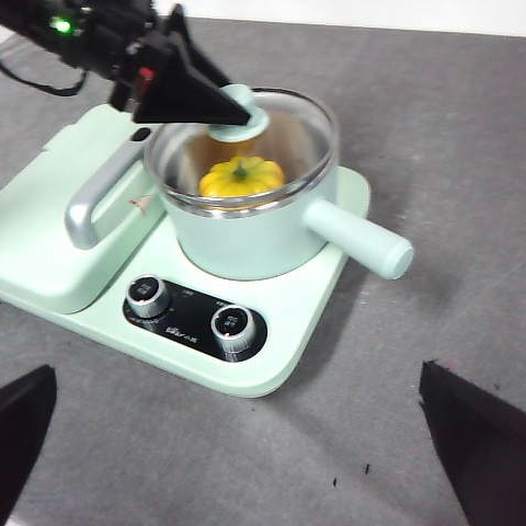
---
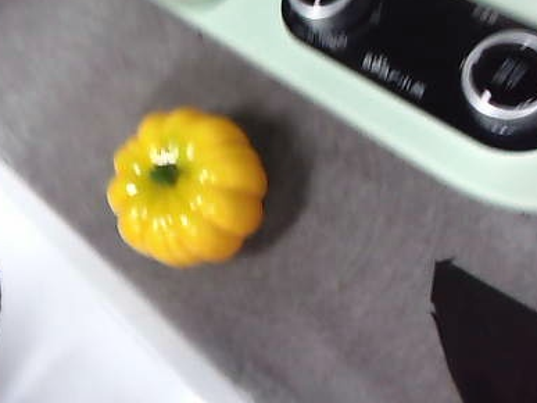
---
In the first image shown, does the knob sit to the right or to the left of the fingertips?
Left.
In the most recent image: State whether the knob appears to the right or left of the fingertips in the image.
Right.
